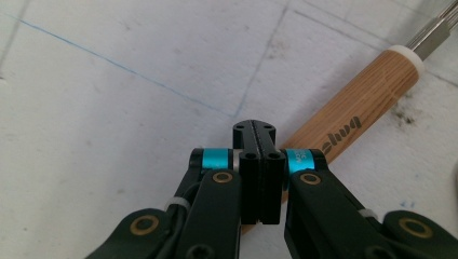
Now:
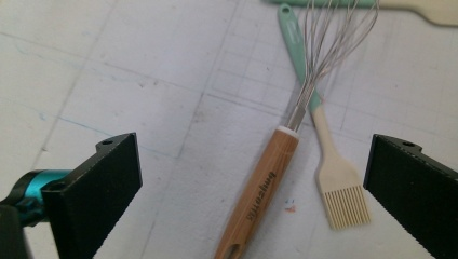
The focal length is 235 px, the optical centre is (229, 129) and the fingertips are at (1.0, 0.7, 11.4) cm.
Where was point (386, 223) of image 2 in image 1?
out of view
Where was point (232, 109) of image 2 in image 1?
[335, 44]
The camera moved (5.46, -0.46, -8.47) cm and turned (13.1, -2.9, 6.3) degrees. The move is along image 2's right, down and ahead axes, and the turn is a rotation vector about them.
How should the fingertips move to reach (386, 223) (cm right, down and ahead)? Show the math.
Match in image 1: out of view, so can't triangulate
Depth by eye ≈ 18.1 cm
Right of the camera ≈ 12.2 cm
Down from the camera ≈ 7.4 cm
From the fingertips = (right, down, depth) - fingertips = (12.2, 7.4, 18.1) - (1.0, 0.7, 11.4) = (11.2, 6.7, 6.7) cm
Between the fingers? no
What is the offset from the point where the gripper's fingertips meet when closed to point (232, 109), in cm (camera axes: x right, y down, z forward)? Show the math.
Match in image 1: (335, 44)
Lens distortion: small
Corrected for the turn = (335, 44) rotated by (-13.1, 2.9, -6.3) degrees = (336, 89)
Parallax in x = 336 - 232 = 104 px
Pixels from centre = 336 - 229 = 107 px
Depth = (focal length · move right - pixels from centre · move ahead) / parallax = (235 · 5.46 - 107 · (-8.47)) / 104 = (1283.1 - (-906.29)) / 104 = 2189.39 / 104 = 21.1 cm
Right of the camera = (x - centre x) · depth / focal length = (232 - 229) · 21.1 / 235 = 0.3 cm
Down from the camera = (y - centre y) · depth / focal length = (109 - 129) · 21.1 / 235 = -1.8 cm
From the fingertips = (right, down, depth) - fingertips = (0.3, -1.8, 21.1) - (1.0, 0.7, 11.4) = (-0.7, -2.5, 9.7) cm
Between the fingers? no
